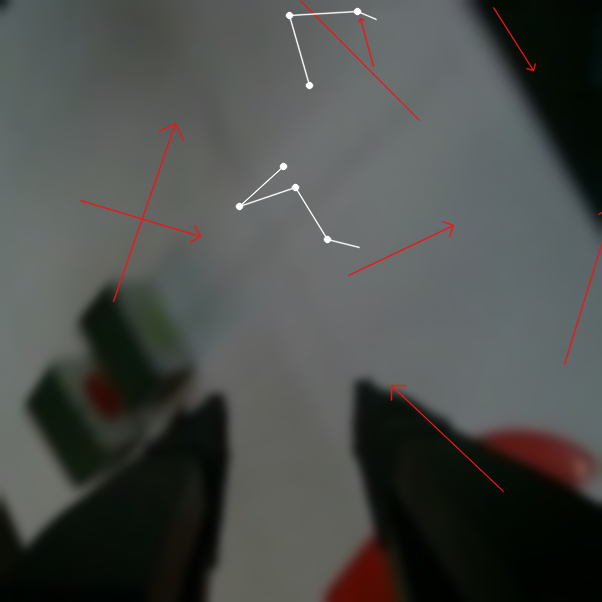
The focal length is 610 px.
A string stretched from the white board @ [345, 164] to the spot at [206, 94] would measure 6.7 centimeters.
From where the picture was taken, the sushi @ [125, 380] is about 24.5 centimeters away.
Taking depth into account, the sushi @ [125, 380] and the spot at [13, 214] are 10.0 centimeters apart.
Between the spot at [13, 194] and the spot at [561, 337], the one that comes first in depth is the spot at [561, 337].
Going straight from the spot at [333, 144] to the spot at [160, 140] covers 8.0 centimeters.
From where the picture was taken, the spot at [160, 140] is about 27.4 centimeters away.
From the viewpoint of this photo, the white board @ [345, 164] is 25.5 centimeters away.
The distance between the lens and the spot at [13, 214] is 29.1 centimeters.
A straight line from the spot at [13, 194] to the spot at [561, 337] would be 25.2 centimeters long.
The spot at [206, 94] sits 26.9 centimeters from the camera.
